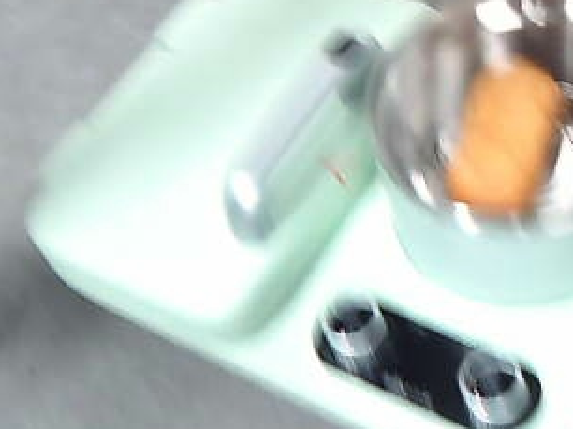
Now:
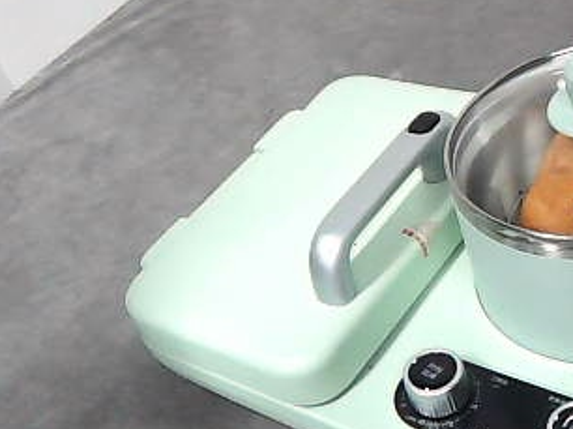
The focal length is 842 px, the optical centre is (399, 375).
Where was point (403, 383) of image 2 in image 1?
[320, 322]
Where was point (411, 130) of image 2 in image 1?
[324, 48]
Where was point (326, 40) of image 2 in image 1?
out of view
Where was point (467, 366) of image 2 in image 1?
[382, 311]
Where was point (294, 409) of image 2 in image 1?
[210, 340]
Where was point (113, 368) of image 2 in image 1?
[16, 276]
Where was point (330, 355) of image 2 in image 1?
[247, 295]
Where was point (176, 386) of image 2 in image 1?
[86, 300]
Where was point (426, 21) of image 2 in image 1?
out of view
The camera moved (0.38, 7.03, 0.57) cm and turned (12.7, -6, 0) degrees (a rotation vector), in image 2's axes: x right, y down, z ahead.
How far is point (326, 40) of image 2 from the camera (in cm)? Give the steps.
Match in image 1: out of view, so can't triangulate
Depth by eye ≈ 83.1 cm
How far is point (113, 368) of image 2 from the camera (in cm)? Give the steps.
Match in image 1: (16, 276)
Lens distortion: small
Without the rotation = (16, 276) rotated by (-12.7, 6, 0) degrees = (119, 464)
Parallax in y = 464 − 368 = 96 px
Pixels from centre = 464 − 375 = 89 px
Depth = (focal length × move down − pixels from centre × move ahead) ÷ parallax = (842 × 7.03 − 89 × 0.57) ÷ 96 = (5919.26 − 50.73) ÷ 96 = 5868.53 ÷ 96 = 61.1 cm
